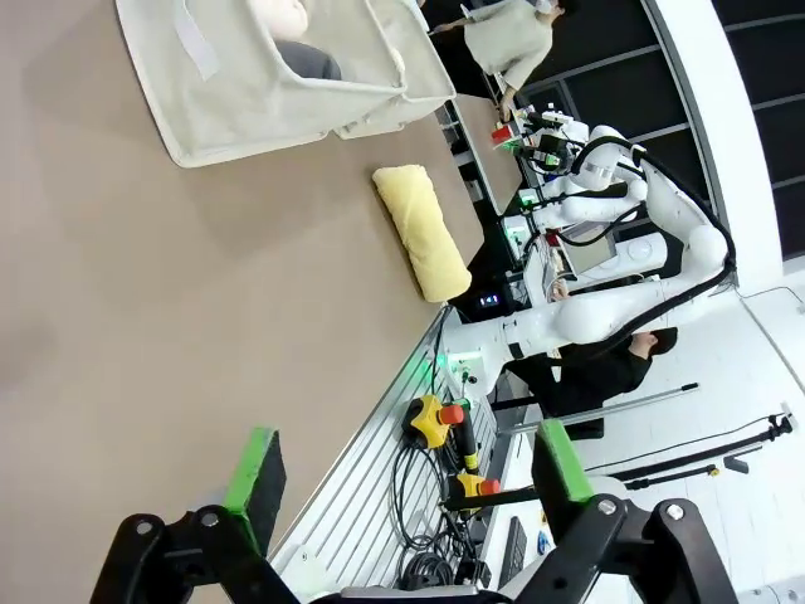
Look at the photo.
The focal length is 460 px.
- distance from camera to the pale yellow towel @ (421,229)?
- 66.2 cm.
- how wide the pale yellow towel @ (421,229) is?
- 7.3 cm.
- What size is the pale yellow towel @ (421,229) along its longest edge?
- 21.6 cm.
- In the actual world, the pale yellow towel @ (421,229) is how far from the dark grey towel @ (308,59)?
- 29.9 cm.
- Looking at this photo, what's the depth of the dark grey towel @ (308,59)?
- 44.7 cm.
